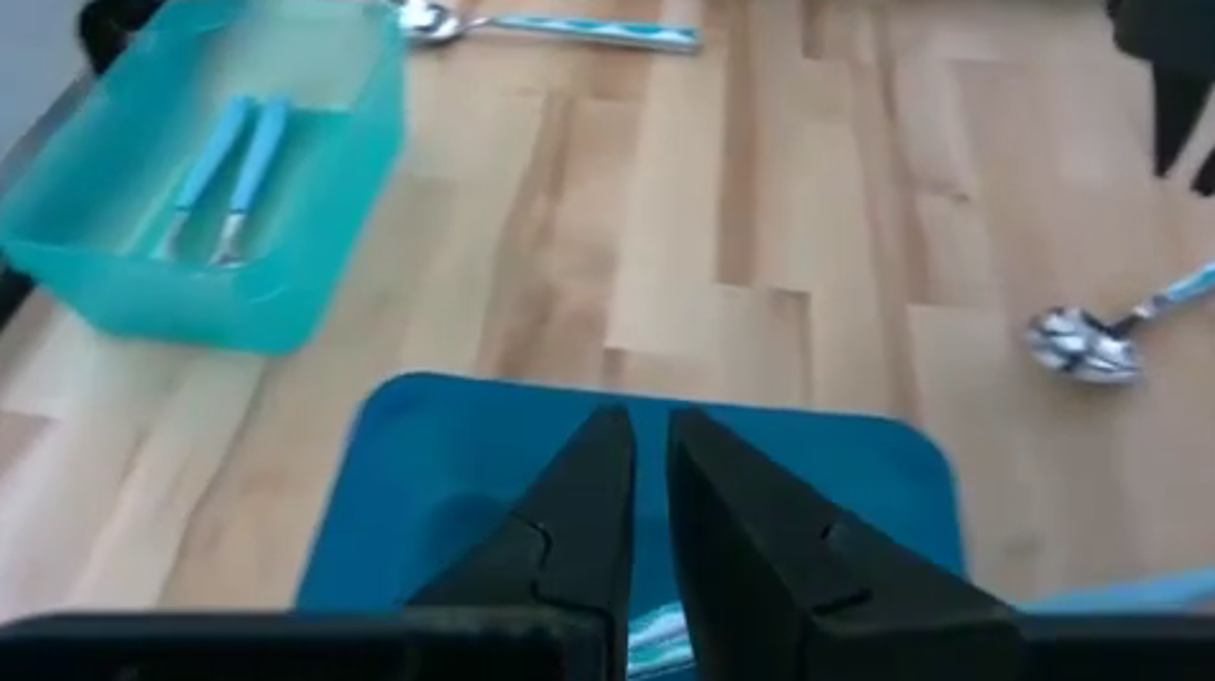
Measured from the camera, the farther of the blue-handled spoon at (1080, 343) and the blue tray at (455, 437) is the blue-handled spoon.
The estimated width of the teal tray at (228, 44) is 0.146 metres.
